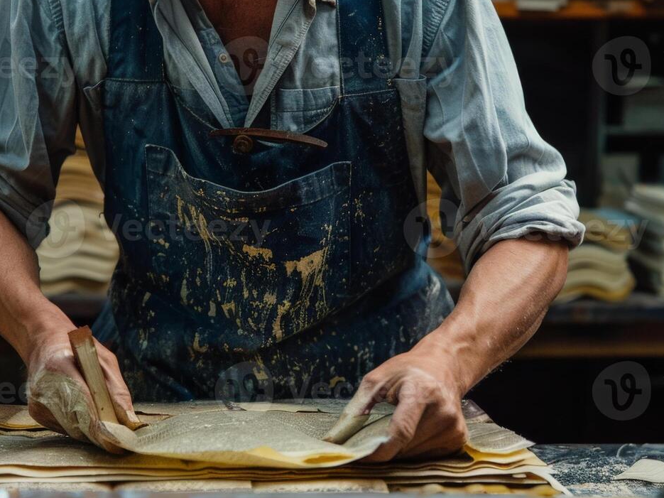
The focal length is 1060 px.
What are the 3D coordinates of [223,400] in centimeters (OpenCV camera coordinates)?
(-23, 32, 225)

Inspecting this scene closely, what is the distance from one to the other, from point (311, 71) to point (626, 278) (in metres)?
2.35

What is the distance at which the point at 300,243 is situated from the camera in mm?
2210

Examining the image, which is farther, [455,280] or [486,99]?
[455,280]

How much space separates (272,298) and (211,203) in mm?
240

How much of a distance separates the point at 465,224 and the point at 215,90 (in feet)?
1.94

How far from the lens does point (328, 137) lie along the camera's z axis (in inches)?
86.9

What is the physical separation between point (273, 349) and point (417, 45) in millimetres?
705

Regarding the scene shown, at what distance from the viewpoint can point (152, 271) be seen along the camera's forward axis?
2.30 metres

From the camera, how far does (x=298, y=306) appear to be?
2.25 metres

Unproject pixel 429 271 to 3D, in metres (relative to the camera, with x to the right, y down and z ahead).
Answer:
(0.23, 0.05, 2.52)

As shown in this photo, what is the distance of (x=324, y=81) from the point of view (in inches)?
86.2

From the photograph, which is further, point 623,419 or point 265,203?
point 623,419

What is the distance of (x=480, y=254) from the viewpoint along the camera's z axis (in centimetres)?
221

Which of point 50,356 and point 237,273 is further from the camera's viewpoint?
point 237,273

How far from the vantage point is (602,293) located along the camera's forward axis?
4.08m

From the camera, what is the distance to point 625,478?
190 centimetres

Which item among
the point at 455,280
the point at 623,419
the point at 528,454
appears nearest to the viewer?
the point at 528,454

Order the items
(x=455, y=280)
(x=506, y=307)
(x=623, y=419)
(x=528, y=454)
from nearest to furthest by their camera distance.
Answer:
(x=528, y=454), (x=506, y=307), (x=455, y=280), (x=623, y=419)

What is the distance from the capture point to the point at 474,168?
2.14m

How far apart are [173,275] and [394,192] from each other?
0.51 m

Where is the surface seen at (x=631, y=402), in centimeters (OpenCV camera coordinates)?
(145, 74, 518)

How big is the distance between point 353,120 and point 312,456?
2.73ft
